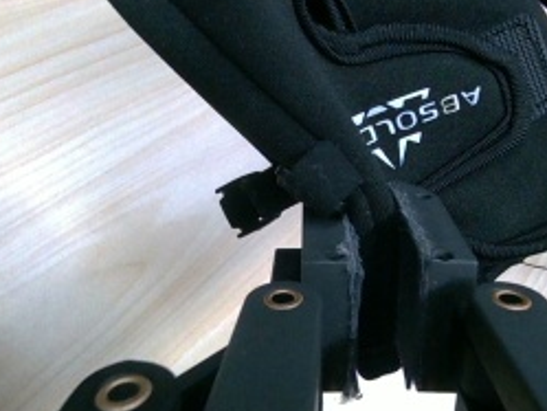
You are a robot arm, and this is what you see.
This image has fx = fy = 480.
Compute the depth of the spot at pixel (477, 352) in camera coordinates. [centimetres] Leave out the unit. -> 6.5
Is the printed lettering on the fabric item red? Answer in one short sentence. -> No, the lettering is white.
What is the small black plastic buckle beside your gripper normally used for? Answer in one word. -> Fastening
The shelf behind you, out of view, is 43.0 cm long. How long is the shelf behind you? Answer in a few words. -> 43.0 cm
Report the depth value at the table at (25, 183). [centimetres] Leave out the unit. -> 25.9
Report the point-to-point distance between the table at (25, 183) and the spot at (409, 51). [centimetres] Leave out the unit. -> 22.7
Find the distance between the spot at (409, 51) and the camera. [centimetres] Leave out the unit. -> 9.3
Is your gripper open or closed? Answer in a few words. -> Mostly closed, around some fabric.
